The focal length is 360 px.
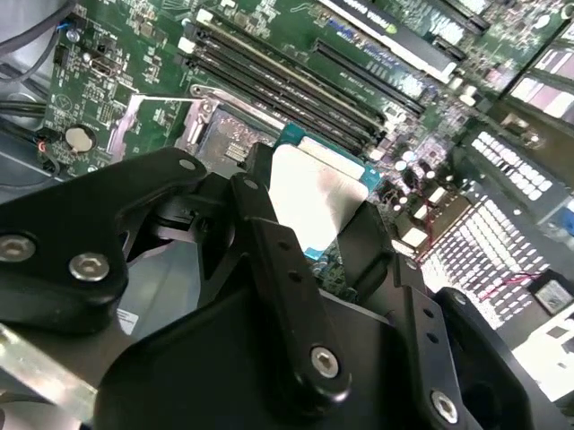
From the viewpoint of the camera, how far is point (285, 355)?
64mm

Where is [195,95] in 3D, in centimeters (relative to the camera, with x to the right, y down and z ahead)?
(-6.6, -8.4, 25.6)

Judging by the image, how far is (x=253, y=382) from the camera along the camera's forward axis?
0.063m

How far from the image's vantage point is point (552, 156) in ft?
0.616

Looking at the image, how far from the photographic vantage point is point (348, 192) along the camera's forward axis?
5.93 inches

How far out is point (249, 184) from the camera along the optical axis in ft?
0.376

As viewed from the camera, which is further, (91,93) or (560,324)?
(91,93)

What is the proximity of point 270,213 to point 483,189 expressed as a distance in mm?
209

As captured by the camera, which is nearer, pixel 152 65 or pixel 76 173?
pixel 152 65

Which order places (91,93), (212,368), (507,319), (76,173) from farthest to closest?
(76,173) > (91,93) > (507,319) > (212,368)

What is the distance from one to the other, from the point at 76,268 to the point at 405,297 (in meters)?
0.081

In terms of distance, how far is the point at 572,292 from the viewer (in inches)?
6.18

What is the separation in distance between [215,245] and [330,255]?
0.763ft

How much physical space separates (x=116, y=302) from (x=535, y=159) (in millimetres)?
221

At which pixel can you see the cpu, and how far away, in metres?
(314,192), 0.151 metres

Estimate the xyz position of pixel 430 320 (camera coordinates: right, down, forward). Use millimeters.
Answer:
(37, 28, 92)

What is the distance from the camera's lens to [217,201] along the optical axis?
0.359 feet

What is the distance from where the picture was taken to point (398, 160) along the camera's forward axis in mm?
272
